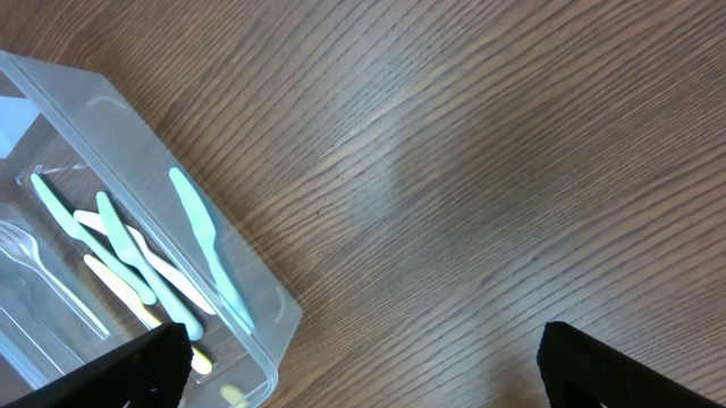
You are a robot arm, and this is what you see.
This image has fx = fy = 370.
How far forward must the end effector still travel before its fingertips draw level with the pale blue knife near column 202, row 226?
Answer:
0.226m forward.
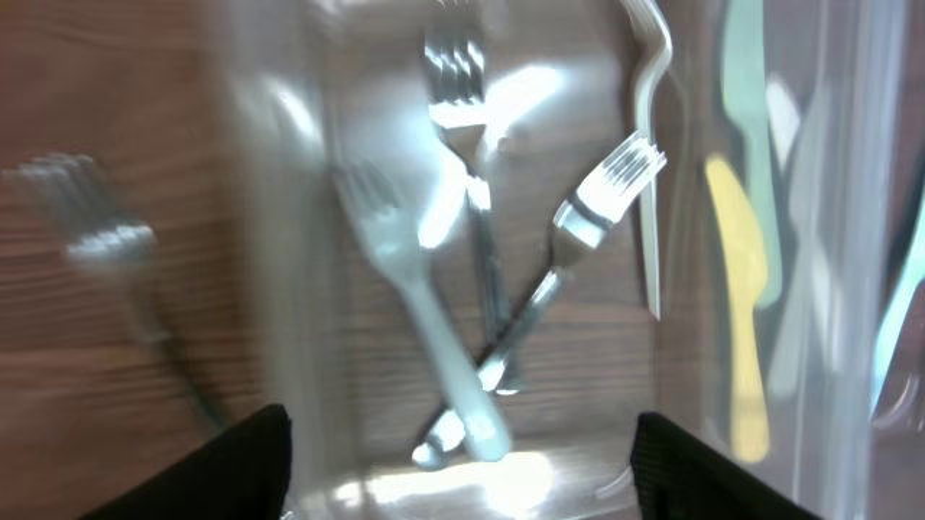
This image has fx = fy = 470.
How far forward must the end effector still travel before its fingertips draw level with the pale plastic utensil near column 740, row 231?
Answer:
0.154m forward.
